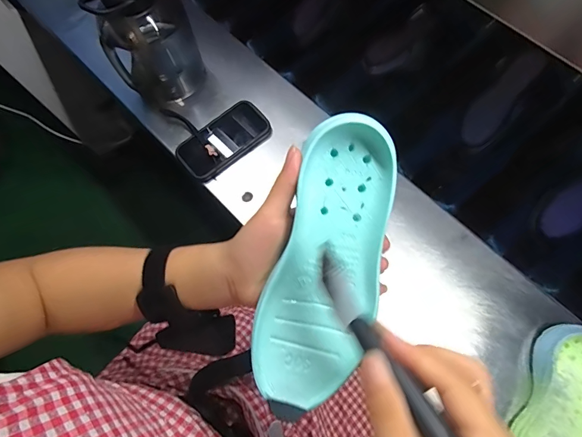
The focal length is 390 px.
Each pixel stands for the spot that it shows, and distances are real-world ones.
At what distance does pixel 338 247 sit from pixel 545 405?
395 mm

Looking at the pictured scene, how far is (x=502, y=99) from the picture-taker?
665 mm

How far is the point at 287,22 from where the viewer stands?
0.772 meters

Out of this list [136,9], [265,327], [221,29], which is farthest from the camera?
[221,29]

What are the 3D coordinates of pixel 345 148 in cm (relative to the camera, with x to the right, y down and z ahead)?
(3.9, -5.0, 27.7)

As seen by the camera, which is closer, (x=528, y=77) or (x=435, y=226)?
(x=435, y=226)

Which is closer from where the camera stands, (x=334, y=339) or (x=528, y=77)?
(x=334, y=339)

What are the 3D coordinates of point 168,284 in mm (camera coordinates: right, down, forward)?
(-97, 52, 305)

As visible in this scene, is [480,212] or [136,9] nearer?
[136,9]

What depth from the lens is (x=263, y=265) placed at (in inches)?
11.18

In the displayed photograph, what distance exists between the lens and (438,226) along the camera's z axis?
0.585 metres

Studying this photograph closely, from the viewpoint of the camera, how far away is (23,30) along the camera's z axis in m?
0.934

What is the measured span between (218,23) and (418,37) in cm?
39.4

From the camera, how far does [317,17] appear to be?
760 millimetres

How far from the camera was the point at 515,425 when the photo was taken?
1.602 ft

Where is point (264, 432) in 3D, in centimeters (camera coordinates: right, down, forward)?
(-2.9, 23.4, 42.3)

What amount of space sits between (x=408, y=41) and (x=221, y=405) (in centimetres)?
62.9

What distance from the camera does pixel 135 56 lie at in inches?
24.56

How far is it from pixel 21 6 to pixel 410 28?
81.0cm

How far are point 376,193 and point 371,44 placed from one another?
50.8 centimetres

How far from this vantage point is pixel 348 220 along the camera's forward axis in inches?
11.09

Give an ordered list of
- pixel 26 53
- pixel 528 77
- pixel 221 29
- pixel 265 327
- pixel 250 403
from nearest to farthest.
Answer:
pixel 265 327 < pixel 250 403 < pixel 528 77 < pixel 221 29 < pixel 26 53

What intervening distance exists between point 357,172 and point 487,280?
387 mm
